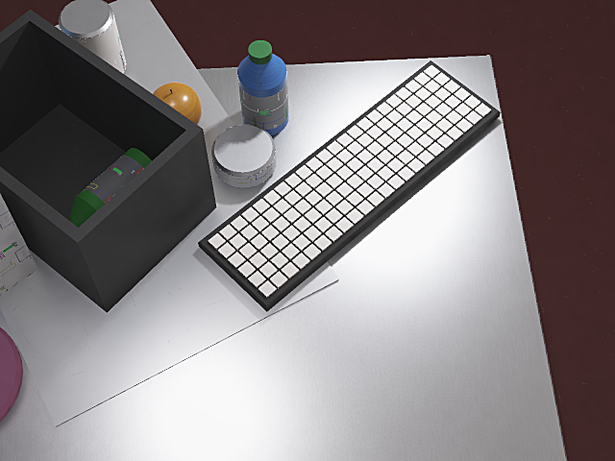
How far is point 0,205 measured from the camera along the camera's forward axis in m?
1.13

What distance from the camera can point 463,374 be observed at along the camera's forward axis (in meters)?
1.18

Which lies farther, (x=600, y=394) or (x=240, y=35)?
(x=240, y=35)

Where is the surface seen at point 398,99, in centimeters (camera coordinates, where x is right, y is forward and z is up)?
(12.5, 137.4, 18.1)

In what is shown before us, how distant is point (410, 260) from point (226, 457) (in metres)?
0.34

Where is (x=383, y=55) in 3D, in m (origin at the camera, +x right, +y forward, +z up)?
(0.173, 2.254, 0.397)

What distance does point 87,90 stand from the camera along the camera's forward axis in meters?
1.29

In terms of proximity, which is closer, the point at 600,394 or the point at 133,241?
the point at 133,241

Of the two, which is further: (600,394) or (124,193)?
(600,394)

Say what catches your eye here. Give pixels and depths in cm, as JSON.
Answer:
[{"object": "bottle", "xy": [263, 88], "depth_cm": 128.4}]

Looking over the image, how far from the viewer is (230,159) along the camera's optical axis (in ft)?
4.28

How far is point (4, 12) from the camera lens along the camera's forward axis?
2.34 m

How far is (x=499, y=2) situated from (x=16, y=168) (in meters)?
1.38

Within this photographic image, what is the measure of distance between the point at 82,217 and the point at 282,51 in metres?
1.12

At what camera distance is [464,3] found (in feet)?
7.65

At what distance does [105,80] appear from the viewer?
1.22 meters

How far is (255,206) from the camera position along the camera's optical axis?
1.29 metres

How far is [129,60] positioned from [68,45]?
21.3 cm
